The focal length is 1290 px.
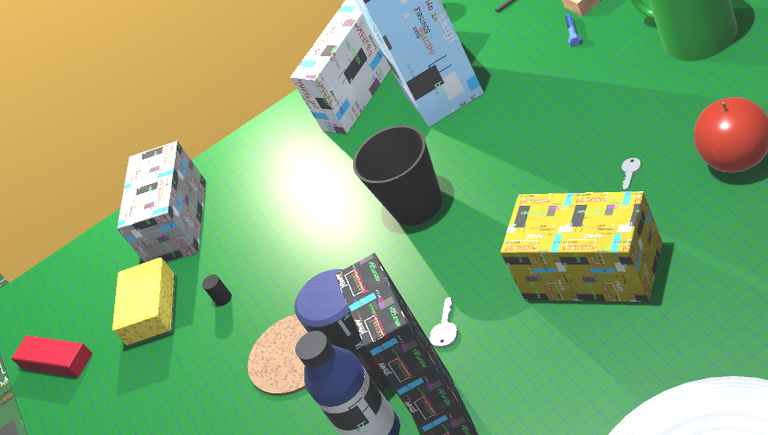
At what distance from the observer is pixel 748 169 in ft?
4.036

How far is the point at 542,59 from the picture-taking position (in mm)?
1472

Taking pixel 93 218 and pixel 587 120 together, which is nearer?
pixel 587 120

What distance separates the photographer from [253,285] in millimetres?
1413

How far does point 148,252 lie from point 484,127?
1.347 ft

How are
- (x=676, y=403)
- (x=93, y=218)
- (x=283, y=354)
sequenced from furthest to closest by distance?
(x=93, y=218), (x=283, y=354), (x=676, y=403)

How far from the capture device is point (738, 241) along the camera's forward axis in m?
1.196

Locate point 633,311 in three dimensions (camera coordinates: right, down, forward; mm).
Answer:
(231, 87, 1190)

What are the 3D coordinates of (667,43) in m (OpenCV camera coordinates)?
(0.304, -0.186, 1.378)

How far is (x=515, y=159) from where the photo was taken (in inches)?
54.38

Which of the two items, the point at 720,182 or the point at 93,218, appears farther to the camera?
the point at 93,218

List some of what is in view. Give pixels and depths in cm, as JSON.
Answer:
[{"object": "cup", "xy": [389, 160], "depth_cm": 138.6}]

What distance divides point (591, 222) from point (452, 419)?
0.729ft

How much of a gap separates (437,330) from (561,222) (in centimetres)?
16.9

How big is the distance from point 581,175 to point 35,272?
689 mm

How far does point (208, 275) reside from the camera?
140.4 cm

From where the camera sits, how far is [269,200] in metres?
1.496

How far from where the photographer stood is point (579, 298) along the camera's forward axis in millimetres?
1219
